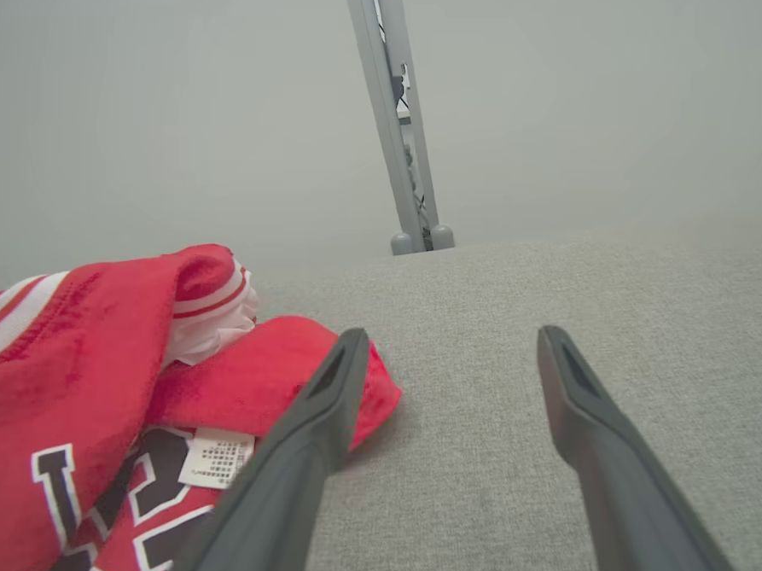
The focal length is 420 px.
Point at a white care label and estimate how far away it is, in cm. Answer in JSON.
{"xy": [221, 449], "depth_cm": 18.3}
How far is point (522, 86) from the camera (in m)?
0.641
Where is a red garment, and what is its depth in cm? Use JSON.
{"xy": [39, 487], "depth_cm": 14.2}
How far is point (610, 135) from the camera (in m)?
0.684
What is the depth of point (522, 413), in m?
0.226
